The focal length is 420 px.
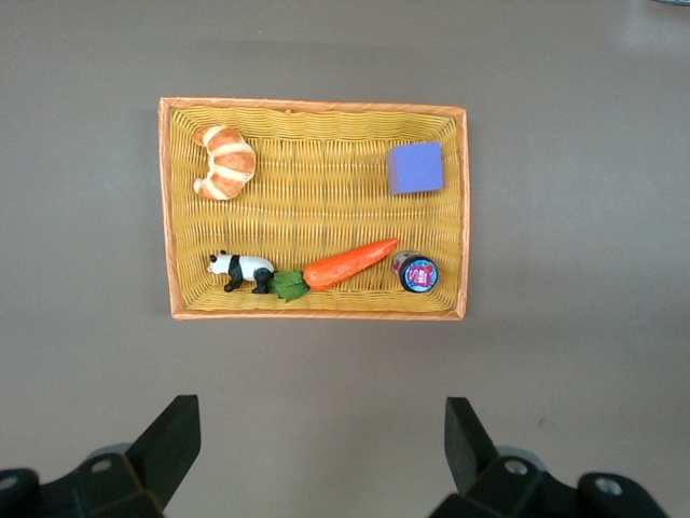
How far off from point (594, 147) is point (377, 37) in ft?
1.187

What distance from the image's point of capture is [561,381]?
0.656m

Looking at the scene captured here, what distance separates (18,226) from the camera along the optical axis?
583mm

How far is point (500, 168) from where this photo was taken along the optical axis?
0.618 metres

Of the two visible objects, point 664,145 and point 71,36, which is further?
point 664,145

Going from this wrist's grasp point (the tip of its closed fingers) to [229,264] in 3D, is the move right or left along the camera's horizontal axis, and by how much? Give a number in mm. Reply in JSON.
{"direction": "left", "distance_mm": 154}

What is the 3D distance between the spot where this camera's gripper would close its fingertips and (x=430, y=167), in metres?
0.440

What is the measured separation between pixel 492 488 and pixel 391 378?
556 millimetres

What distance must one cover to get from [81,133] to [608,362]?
0.859 metres

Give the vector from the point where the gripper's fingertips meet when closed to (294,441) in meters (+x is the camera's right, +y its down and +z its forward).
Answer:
(-0.072, 0.211, 0.473)

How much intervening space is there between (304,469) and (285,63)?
1.983ft

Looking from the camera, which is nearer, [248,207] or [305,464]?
[248,207]

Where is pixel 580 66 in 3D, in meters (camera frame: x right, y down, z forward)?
(0.343, -0.291, 0.611)

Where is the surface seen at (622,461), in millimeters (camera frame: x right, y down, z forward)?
(447, 322, 676)

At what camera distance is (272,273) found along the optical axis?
584 mm

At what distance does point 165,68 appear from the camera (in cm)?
57.7

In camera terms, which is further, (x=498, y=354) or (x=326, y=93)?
(x=498, y=354)

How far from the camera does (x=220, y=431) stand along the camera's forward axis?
2.063 feet

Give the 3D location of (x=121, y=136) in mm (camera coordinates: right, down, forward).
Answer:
(-318, -178, 581)

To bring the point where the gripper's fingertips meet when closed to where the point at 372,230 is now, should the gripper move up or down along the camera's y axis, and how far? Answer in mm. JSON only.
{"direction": "up", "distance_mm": 111}

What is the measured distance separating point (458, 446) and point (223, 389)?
55.5 centimetres

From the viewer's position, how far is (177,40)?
1.886 ft

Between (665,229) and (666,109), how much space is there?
0.181 m

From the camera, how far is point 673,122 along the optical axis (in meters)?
0.628

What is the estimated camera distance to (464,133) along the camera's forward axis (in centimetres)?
54.5
